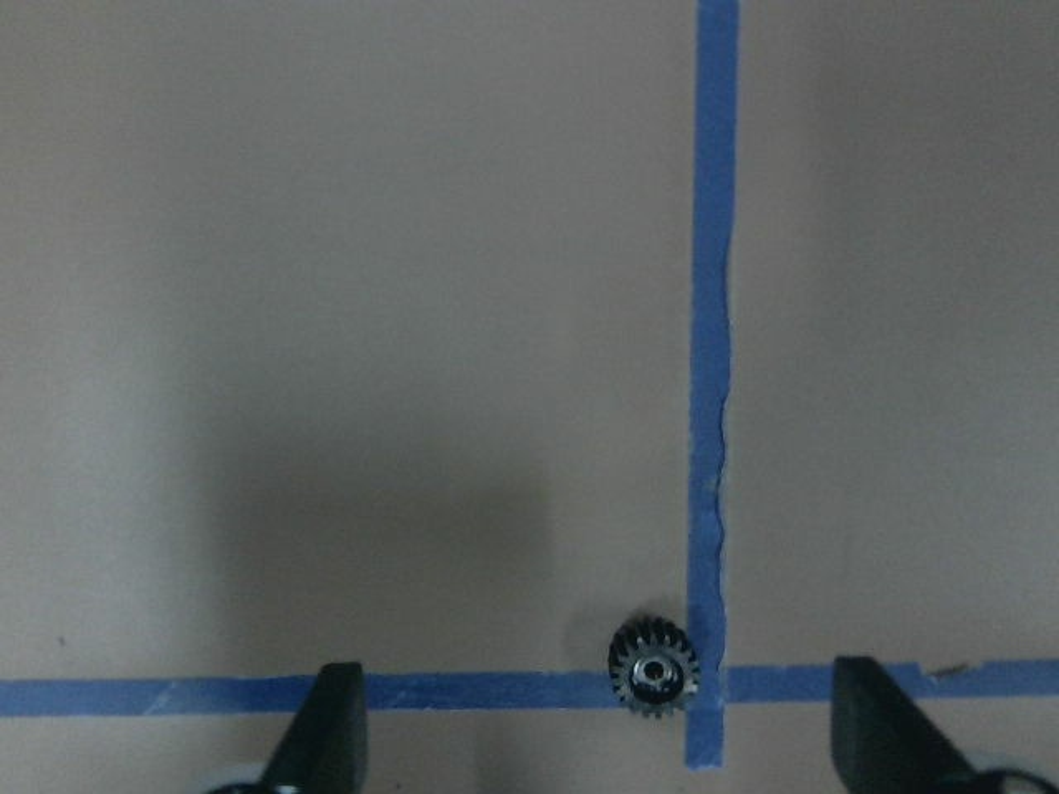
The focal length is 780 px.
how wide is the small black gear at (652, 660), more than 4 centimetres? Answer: No.
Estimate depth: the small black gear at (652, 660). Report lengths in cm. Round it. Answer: 19 centimetres.
